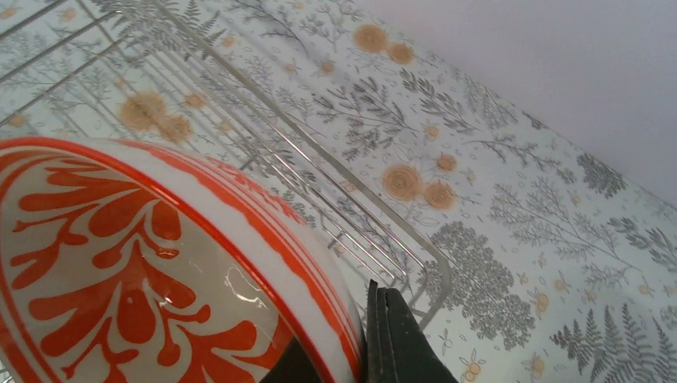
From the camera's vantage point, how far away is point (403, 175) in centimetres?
35.7

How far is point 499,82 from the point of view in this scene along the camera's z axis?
1.262 ft

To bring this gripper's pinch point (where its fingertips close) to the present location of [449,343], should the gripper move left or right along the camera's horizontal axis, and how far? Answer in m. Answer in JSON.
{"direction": "right", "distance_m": 0.099}

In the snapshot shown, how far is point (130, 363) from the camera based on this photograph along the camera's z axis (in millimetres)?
119

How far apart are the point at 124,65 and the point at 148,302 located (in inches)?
13.56

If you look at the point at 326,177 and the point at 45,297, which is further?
the point at 326,177

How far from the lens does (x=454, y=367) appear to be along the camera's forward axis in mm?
307

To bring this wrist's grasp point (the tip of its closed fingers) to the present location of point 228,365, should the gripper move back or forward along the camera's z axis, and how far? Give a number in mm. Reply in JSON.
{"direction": "forward", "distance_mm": 28}

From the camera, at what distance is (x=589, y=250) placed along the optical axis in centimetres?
35.0

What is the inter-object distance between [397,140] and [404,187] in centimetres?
5.3

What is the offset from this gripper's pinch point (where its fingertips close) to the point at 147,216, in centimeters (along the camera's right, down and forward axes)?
(-6.6, -2.7, 1.8)

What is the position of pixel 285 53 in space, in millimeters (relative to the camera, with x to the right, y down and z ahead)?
(-62, -160, 388)

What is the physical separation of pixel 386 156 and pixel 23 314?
30.6cm

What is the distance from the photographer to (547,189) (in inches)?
14.40

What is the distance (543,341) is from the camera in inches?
12.61

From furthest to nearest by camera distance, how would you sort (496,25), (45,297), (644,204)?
1. (644,204)
2. (496,25)
3. (45,297)

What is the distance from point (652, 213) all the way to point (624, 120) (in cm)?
11.9

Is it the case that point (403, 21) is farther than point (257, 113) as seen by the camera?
Yes

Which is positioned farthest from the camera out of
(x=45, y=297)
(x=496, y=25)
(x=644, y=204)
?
(x=644, y=204)

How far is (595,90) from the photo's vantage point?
322mm

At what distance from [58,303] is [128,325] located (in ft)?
0.07

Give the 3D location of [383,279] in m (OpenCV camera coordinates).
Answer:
(0.041, 0.081, 0.325)

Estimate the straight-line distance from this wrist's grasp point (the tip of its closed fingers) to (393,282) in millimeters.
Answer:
240

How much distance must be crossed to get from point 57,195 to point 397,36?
393 mm

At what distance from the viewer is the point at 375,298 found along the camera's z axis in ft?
0.28

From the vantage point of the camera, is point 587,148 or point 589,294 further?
point 587,148

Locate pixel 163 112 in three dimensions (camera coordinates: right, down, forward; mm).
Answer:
(-185, -85, 356)
